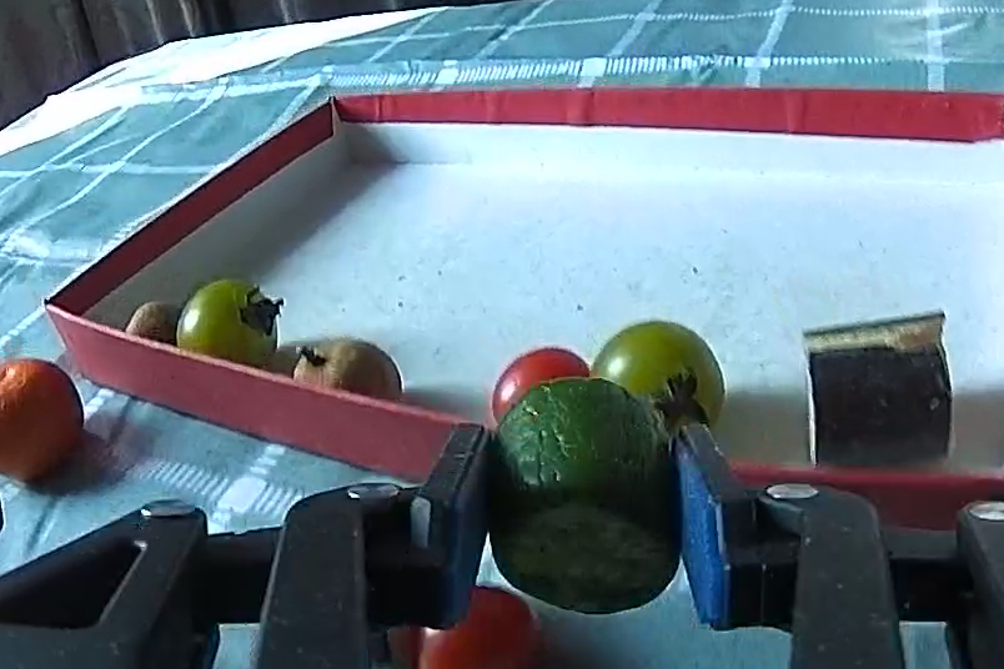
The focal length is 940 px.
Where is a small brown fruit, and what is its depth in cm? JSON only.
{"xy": [336, 363], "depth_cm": 25.2}
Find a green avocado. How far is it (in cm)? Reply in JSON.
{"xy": [586, 487], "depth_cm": 12.1}
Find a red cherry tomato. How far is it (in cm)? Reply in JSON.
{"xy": [475, 662], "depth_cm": 17.0}
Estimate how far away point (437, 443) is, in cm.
22.0
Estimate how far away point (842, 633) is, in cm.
6.7
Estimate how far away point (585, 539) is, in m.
0.120
